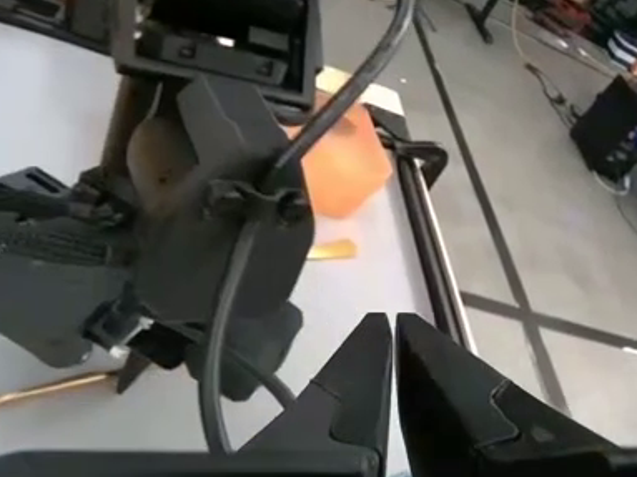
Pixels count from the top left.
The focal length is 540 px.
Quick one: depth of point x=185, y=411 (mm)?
Somewhere near 348 millimetres.
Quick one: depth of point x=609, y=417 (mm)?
Somewhere near 1758 millimetres.
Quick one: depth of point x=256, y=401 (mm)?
Somewhere near 371 millimetres.
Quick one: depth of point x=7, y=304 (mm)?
Somewhere near 223 millimetres.
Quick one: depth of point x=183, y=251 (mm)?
Somewhere near 176 millimetres.
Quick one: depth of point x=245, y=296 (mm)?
Somewhere near 192 millimetres.
